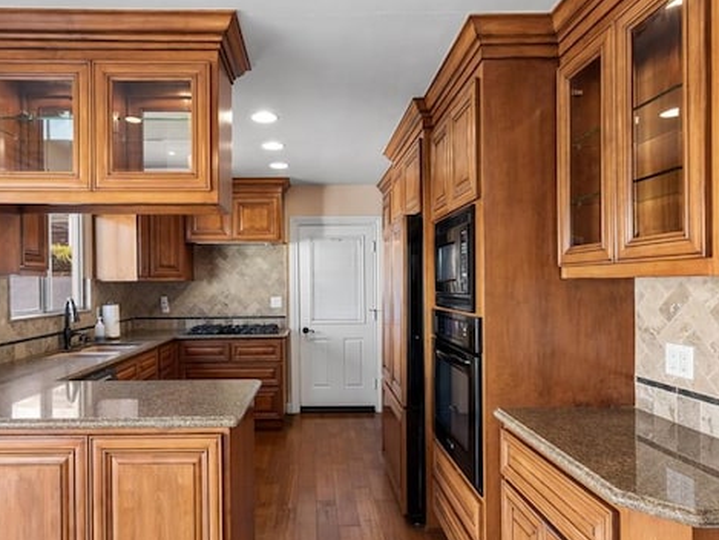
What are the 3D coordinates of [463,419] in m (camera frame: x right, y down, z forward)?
(0.47, 0.68, 2.42)

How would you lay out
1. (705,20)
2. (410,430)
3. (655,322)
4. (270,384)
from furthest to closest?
(270,384)
(410,430)
(655,322)
(705,20)

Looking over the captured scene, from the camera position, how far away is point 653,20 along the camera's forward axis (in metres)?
1.62

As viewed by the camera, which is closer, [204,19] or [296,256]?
[204,19]

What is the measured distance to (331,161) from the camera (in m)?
4.55

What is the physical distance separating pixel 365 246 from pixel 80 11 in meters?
4.02

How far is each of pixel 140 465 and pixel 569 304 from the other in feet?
5.69

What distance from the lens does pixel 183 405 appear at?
6.22 ft

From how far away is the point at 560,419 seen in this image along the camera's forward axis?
1941mm

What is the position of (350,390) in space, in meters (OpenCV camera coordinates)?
(-0.11, 1.31, 5.67)

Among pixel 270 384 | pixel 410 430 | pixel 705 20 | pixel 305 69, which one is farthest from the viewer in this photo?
pixel 270 384

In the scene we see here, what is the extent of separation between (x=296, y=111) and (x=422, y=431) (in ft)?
6.80

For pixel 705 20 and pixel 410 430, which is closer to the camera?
pixel 705 20

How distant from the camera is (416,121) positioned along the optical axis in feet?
10.2

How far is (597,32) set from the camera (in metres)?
1.89

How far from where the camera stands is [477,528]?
2260mm

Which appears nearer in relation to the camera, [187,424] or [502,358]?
[187,424]

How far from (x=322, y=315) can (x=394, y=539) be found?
3002mm

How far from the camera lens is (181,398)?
6.63ft

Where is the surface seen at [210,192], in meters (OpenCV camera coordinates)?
(-0.60, -0.31, 2.07)

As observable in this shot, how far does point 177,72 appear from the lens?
207 cm

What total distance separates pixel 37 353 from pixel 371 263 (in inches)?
134

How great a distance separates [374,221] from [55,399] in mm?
4131
